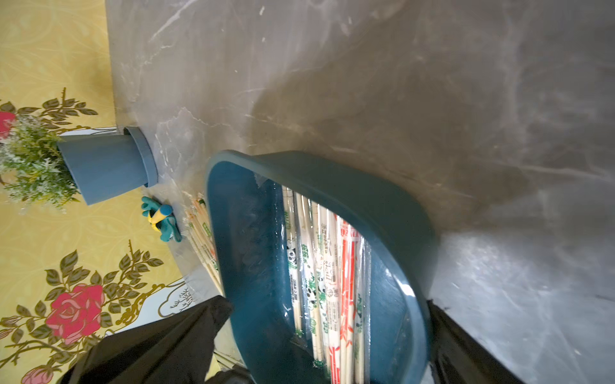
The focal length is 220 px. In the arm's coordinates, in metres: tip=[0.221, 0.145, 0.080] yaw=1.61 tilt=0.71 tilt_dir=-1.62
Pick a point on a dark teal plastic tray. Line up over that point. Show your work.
Dark teal plastic tray: at (257, 285)
Where the gripper would land: (385, 235)
Offset right in the image ≈ -0.117 m
Offset up in the image ≈ -0.096 m
Image right, in the arm's axes = (cos(yaw), sin(yaw)) = (cos(1.61), sin(1.61)) = (-0.039, 0.999)
Image up, in the arm's axes = (-sin(yaw), cos(yaw)) = (-0.999, -0.039)
Move = offset right × image right + offset up × image up = -0.117 × (-0.039, 0.999) + (-0.096) × (-0.999, -0.039) = (0.100, -0.113) m
Target = tip + move = (0.221, 0.145) + (0.100, -0.113) = (0.321, 0.032) m
Length of the move = √(0.100² + (-0.113)²) = 0.151 m
Lined up before moving (within 0.02 m)? 0.151 ≥ 0.02, so no
